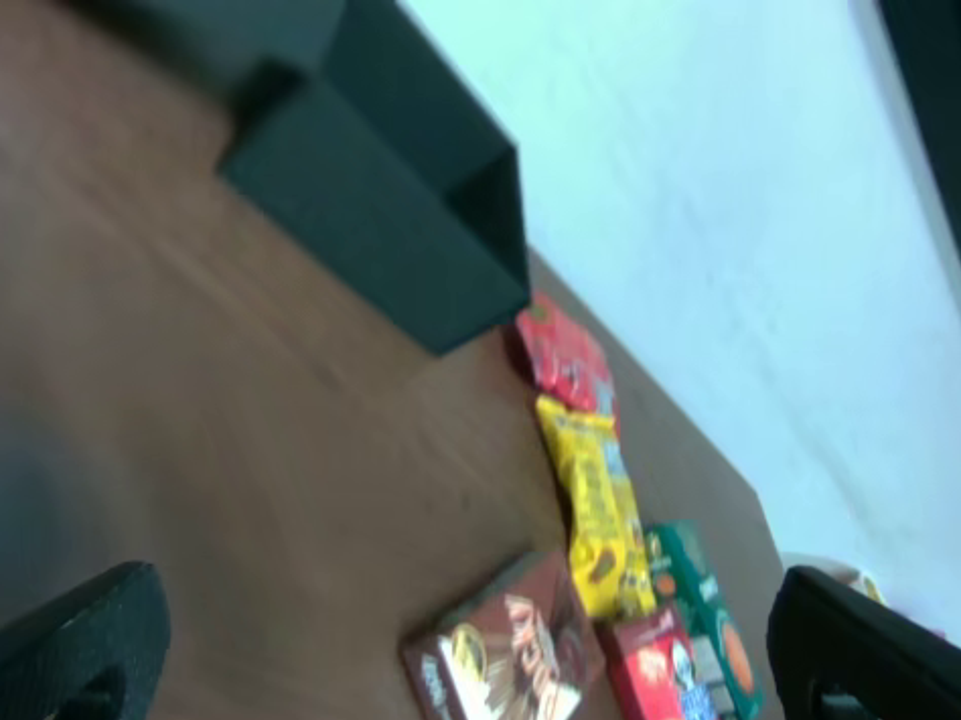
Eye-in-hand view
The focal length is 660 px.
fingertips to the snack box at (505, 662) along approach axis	15 centimeters
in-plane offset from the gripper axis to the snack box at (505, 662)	right 2 centimeters; down 19 centimeters
